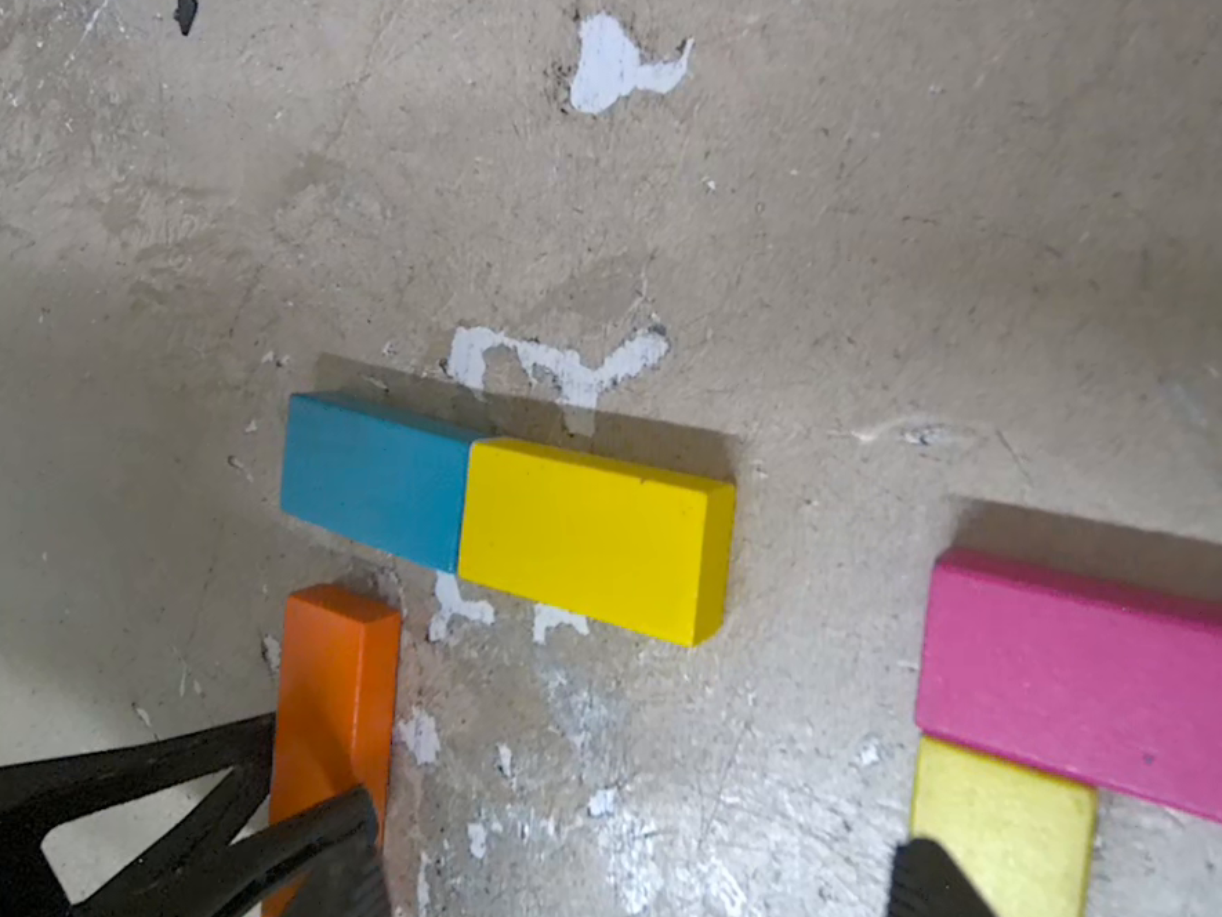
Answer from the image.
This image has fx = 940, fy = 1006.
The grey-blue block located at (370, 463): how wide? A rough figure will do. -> 3cm
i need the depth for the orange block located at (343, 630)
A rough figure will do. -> 23cm
